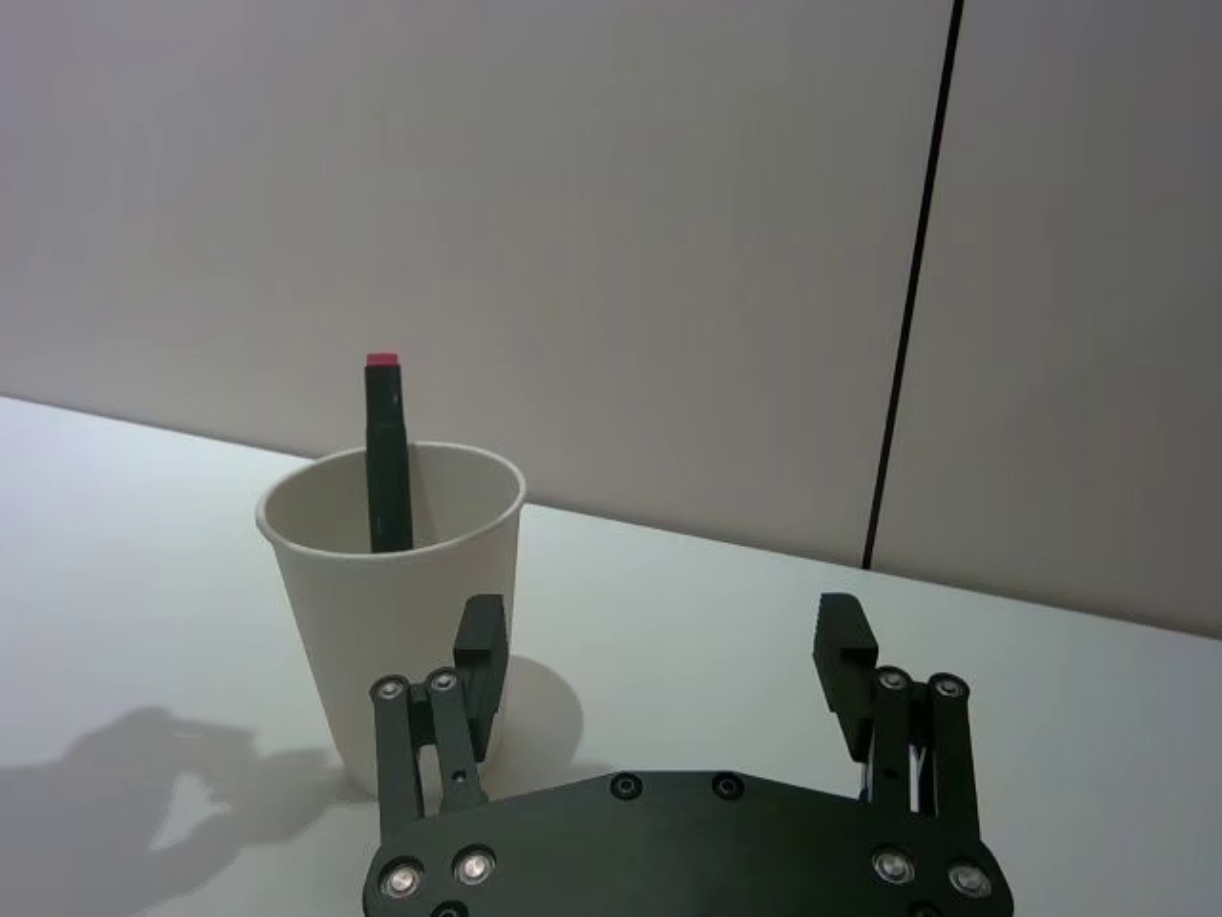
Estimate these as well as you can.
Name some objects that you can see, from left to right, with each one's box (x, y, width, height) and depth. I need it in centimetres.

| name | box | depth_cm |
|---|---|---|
| white paper cup | [256, 441, 269, 354] | 22.4 |
| black marker | [365, 353, 49, 201] | 27.6 |

